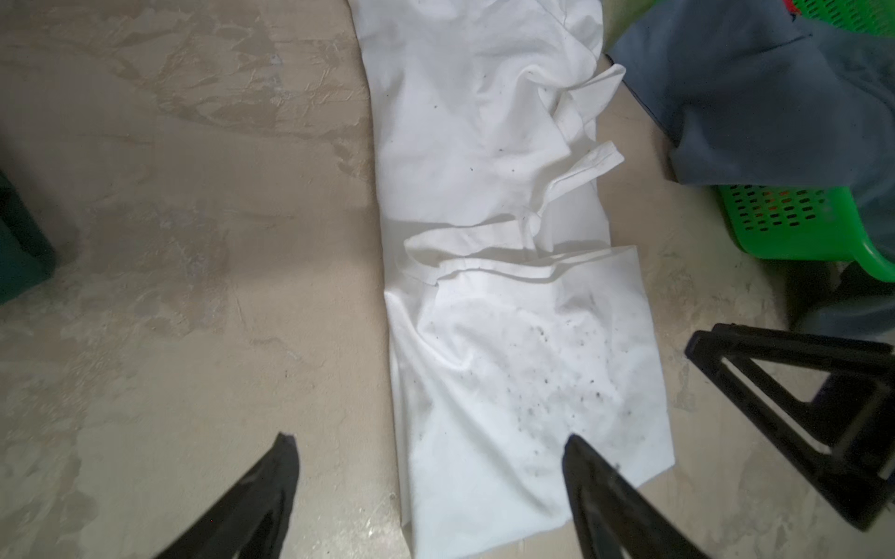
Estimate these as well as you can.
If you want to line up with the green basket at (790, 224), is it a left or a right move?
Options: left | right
right

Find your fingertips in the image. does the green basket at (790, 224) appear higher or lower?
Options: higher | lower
higher

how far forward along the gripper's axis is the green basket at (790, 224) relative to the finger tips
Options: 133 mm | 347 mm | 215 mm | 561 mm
215 mm

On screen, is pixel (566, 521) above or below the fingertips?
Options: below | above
below

